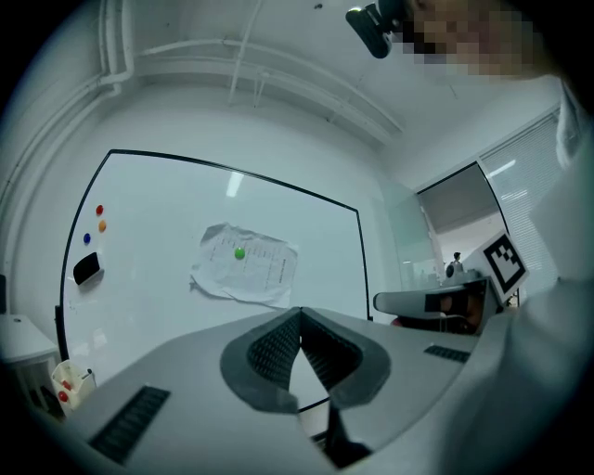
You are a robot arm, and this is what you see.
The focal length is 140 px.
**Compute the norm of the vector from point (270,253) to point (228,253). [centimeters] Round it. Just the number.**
13

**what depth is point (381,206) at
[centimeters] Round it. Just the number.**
154

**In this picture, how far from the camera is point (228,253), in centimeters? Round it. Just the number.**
38

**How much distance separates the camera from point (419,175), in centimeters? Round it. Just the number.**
147

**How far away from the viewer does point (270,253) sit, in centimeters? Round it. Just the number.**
44

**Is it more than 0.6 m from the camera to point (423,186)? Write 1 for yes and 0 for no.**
1

